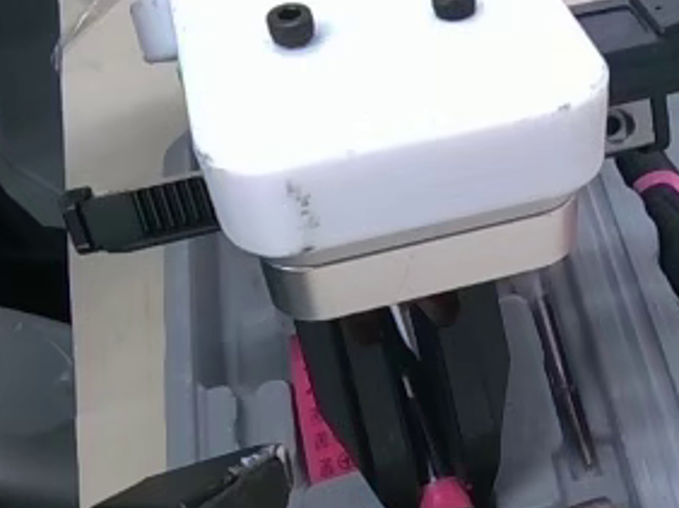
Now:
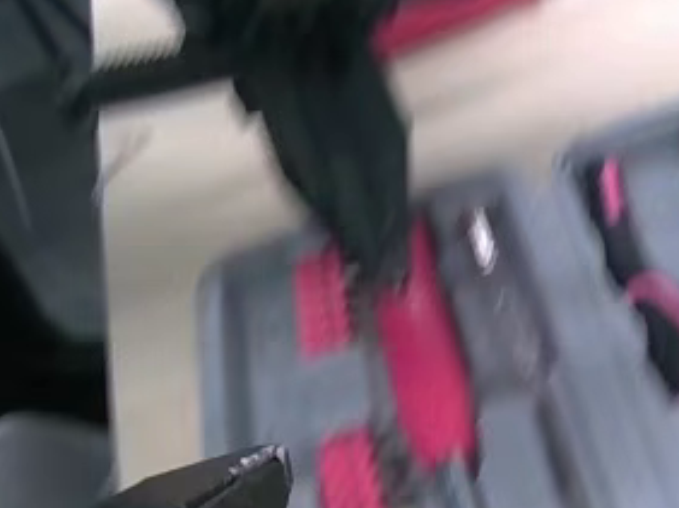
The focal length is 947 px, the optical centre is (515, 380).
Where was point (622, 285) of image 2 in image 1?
[634, 178]
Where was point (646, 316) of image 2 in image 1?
[656, 219]
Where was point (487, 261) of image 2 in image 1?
hidden
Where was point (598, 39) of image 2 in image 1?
out of view
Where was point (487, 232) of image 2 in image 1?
hidden
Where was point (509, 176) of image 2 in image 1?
hidden
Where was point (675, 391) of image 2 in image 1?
out of view
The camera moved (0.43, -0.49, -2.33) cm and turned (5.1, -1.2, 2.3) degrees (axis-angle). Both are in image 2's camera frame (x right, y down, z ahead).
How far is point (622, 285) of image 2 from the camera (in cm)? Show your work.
In image 1: (634, 178)
Lens distortion: small
Corrected for the turn = (634, 178) rotated by (-5.1, 1.2, -2.3) degrees = (646, 259)
Parallax in y = 259 - 285 = -26 px
Pixels from centre = 259 - 380 = -121 px
Depth = (focal length * move down - pixels from centre * move ahead) / parallax = (947 * (-0.49) - (-121) * (-2.33)) / (-26) = (-464.03 - 281.93) / (-26) = -745.96 / (-26) = 28.7 cm
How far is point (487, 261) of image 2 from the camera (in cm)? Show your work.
In image 1: hidden, so can't triangulate
Depth ≈ 31.1 cm
